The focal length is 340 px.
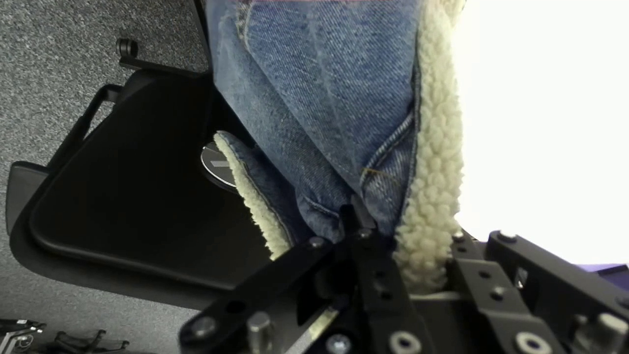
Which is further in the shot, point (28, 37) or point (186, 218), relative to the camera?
point (28, 37)

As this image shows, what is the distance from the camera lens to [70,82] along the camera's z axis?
1252mm

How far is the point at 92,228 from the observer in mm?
356

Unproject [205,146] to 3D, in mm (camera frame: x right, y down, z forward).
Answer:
(-159, -46, 515)

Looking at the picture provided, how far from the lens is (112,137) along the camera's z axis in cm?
48.6

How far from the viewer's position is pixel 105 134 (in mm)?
488

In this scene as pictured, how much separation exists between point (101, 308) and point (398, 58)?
333.6 cm

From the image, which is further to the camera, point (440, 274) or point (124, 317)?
point (124, 317)

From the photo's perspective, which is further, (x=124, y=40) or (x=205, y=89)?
(x=124, y=40)

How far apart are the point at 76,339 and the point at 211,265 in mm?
3823

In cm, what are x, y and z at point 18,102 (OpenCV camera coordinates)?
(-112.7, -28.9, 130.4)

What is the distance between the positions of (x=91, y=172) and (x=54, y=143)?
1.343 m

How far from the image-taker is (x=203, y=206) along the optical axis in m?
0.435

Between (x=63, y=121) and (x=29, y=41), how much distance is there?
34.0cm

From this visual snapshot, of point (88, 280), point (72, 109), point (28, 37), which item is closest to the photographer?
point (88, 280)

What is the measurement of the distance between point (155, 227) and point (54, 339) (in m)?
3.826

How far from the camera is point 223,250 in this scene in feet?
1.307

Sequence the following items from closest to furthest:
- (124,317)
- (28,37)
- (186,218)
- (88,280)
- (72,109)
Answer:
1. (88,280)
2. (186,218)
3. (28,37)
4. (72,109)
5. (124,317)

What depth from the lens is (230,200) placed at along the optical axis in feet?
1.514

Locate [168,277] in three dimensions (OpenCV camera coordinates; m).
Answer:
(-0.147, 0.105, 0.353)

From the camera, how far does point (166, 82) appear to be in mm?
667

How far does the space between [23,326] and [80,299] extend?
775 millimetres

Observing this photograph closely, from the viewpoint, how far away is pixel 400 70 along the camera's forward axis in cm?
11.9
